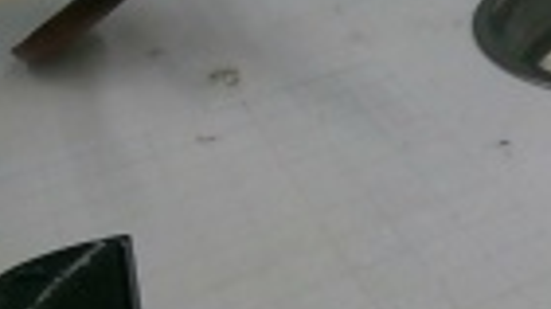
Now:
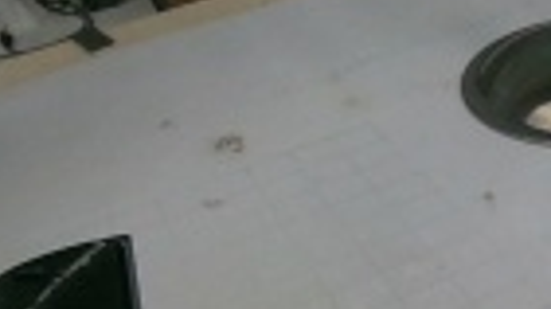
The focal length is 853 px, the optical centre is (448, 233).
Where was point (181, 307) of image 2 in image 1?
[174, 249]
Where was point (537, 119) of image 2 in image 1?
out of view
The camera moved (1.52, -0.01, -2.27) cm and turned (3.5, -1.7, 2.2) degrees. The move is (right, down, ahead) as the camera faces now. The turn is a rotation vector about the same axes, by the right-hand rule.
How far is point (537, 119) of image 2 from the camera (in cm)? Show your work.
In image 1: out of view, so can't triangulate
Estimated depth ≈ 43.8 cm
